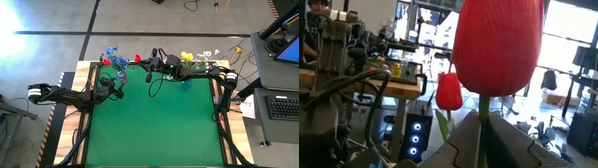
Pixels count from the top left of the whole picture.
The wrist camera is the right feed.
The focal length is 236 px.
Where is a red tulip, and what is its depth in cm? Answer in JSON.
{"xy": [499, 31], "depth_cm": 9.1}
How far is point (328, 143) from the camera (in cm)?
27.8
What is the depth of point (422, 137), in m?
1.976
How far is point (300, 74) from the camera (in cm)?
130.9
